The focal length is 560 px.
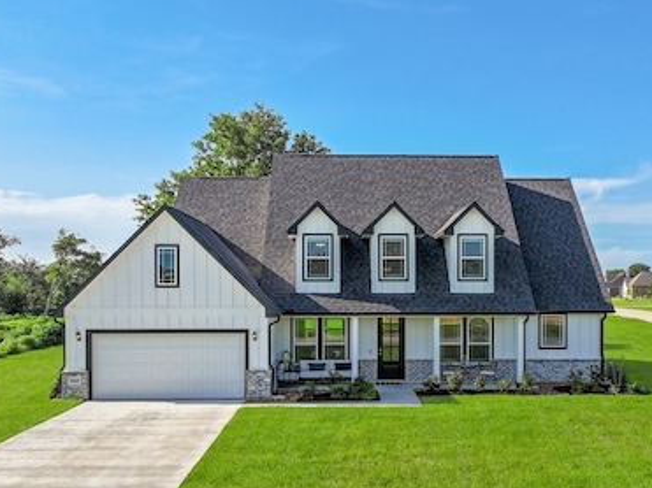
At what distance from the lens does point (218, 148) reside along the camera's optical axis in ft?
130

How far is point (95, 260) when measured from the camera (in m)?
68.6

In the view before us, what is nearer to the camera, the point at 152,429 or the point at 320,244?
the point at 152,429

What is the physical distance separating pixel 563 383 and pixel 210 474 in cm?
1268

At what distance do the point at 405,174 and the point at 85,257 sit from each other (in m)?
55.4

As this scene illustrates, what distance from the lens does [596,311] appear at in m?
18.4

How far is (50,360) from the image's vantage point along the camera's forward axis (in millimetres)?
26828

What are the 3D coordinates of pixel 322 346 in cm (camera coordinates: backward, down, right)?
(-1877, 353, -9)

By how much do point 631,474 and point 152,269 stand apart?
13.7 metres

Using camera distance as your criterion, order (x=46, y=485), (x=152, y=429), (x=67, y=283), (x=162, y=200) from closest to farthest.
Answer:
(x=46, y=485) → (x=152, y=429) → (x=162, y=200) → (x=67, y=283)

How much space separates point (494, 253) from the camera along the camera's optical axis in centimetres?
1914

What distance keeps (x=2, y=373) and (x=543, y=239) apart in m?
21.9

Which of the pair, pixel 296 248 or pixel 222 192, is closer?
pixel 296 248

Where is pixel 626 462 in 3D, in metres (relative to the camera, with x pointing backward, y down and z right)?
(-9.67, 4.10, 5.63)

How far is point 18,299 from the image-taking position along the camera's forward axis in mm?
61657

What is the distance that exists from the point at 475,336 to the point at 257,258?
823 cm

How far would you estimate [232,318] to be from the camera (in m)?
16.8

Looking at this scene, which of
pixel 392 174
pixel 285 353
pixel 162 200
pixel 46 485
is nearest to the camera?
pixel 46 485

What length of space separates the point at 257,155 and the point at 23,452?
29300 millimetres

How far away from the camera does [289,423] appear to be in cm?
1306

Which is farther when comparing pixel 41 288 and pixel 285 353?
pixel 41 288

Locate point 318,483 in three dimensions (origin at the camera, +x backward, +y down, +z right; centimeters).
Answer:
(-908, 405, -11)

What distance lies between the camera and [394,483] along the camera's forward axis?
904cm
